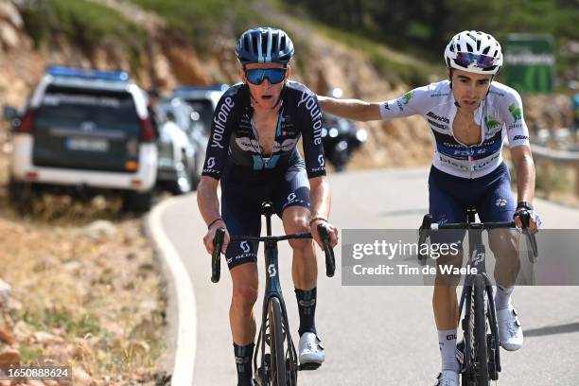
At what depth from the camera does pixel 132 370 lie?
674 inches

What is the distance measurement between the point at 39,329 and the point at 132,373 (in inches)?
141

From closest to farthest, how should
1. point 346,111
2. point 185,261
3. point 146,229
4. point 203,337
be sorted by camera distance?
point 346,111 < point 203,337 < point 185,261 < point 146,229

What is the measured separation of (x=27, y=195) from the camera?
3584 centimetres

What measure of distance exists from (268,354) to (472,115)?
2050 mm

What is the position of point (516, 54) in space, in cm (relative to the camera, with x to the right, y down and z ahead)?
(515, -315, 5816)

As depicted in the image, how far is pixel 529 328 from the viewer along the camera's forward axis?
60.8 feet

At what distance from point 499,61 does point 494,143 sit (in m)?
0.91

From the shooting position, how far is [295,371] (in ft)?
43.0

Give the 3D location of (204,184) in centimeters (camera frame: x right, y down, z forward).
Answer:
(-45, -4, 1350)

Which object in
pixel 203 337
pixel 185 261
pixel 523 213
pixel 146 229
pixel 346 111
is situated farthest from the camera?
pixel 146 229

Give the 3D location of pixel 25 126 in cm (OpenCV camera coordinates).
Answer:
(-361, -91, 3487)

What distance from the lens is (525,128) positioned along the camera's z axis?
14359 mm

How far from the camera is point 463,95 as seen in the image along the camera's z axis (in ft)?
46.3

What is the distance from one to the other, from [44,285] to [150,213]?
40.7ft

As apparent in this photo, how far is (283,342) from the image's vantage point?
505 inches

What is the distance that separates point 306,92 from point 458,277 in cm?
135

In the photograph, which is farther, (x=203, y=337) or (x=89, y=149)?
(x=89, y=149)

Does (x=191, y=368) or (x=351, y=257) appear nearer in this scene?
(x=191, y=368)

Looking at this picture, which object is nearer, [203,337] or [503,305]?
[503,305]

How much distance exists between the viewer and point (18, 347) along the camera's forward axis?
730 inches

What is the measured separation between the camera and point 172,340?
19.0m

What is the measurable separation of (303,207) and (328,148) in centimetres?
5379
